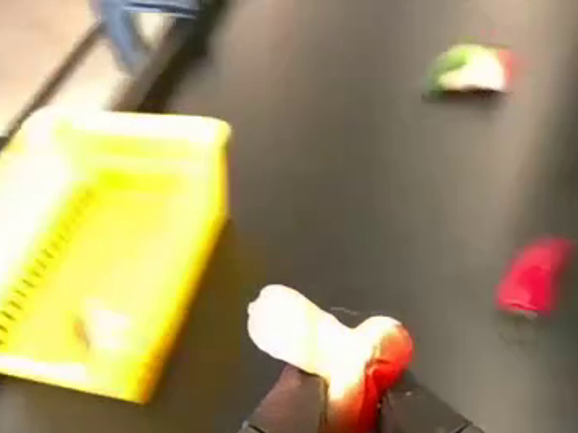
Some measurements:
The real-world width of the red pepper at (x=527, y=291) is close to 2.2 centimetres.
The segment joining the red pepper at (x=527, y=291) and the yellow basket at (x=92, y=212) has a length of 25.0 centimetres.
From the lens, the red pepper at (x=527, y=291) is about 24.3 centimetres away.
